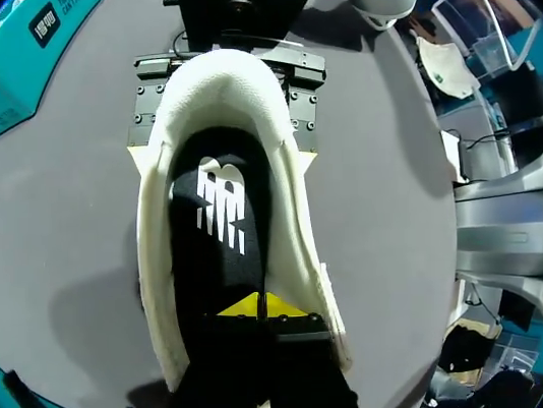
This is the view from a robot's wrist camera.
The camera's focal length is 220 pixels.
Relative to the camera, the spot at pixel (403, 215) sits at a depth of 8.9 inches.
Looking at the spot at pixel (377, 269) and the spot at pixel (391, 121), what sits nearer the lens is the spot at pixel (377, 269).
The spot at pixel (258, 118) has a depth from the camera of 3.0 inches.
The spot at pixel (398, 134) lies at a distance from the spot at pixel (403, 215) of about 4.2 inches.
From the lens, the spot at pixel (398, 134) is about 9.5 inches away.
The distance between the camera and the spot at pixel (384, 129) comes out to 9.2 inches.
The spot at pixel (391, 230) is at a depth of 8.6 inches.
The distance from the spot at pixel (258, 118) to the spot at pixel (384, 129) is 8.9 inches.
